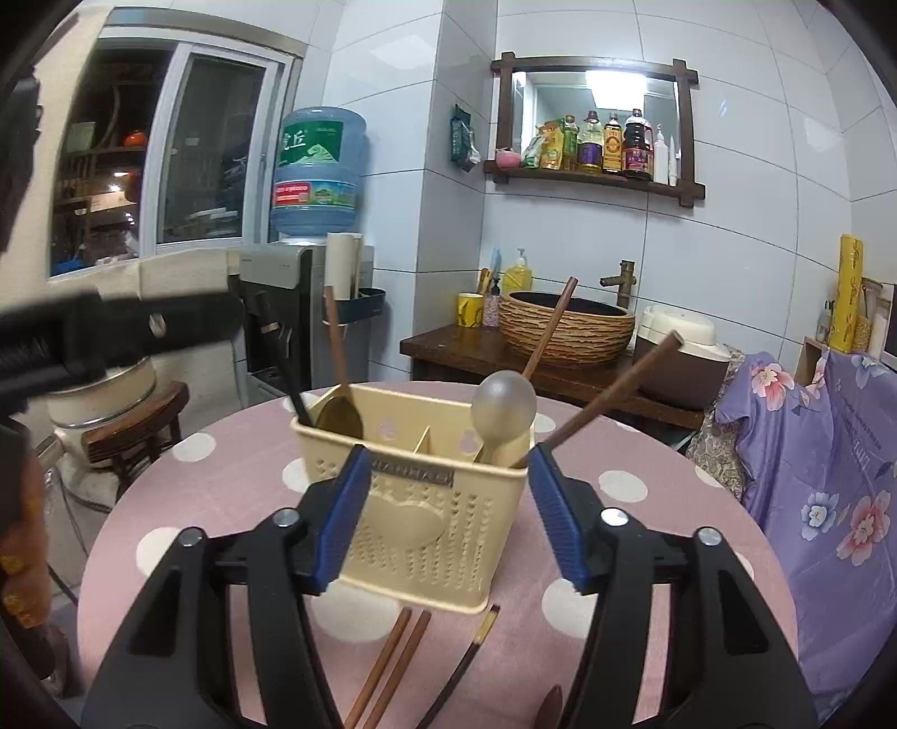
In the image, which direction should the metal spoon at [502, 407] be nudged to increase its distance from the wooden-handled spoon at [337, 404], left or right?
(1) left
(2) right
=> (2)
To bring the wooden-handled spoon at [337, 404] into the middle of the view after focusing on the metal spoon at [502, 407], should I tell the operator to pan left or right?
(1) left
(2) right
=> (1)
